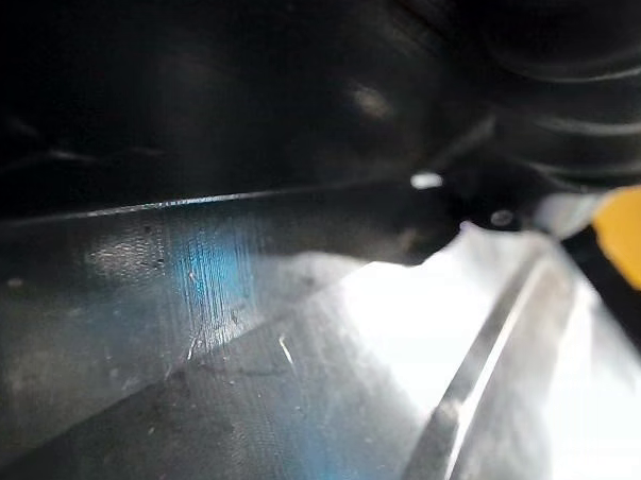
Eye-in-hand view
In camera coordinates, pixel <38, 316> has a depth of 0.066 m.
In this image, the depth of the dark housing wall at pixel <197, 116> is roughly 0.061 m.
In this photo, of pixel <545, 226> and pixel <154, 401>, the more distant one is pixel <545, 226>.
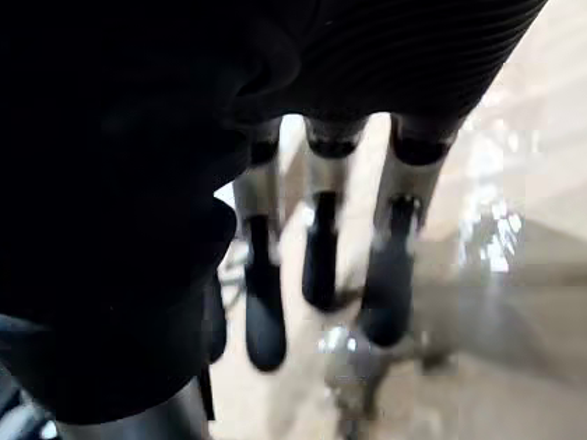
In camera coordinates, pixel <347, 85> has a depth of 0.085 m.
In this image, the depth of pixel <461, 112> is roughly 0.099 m.
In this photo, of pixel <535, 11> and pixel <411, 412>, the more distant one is pixel <411, 412>.
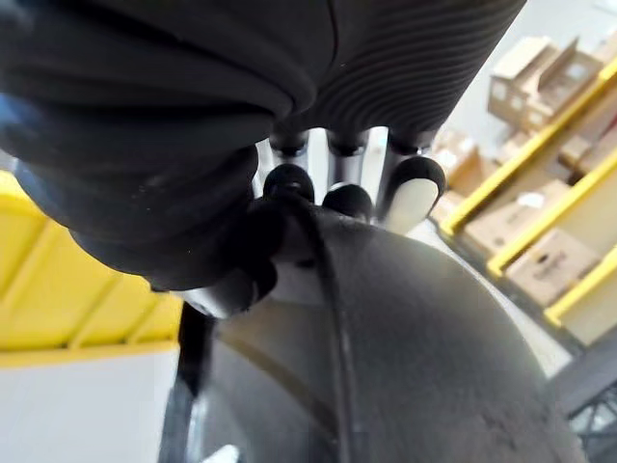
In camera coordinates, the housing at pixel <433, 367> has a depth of 0.060 m.
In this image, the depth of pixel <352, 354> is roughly 0.054 m.
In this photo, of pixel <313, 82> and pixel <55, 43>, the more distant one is pixel <313, 82>.
